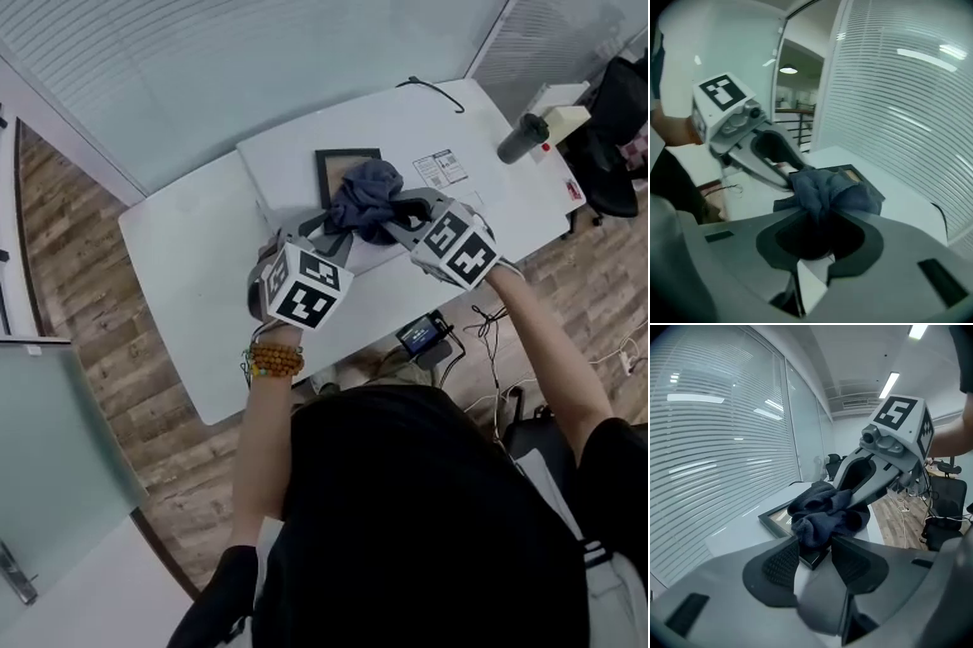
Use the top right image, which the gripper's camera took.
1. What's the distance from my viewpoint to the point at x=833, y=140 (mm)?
Around 557 millimeters.
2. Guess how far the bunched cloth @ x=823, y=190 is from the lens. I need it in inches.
Around 4.1 inches.
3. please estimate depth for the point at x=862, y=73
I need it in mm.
Around 309 millimeters.
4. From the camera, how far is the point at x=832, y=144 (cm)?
Around 57.0 centimeters.
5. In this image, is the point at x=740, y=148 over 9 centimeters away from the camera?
Yes.
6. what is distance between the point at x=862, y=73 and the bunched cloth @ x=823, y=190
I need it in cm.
Around 54.2 centimeters.
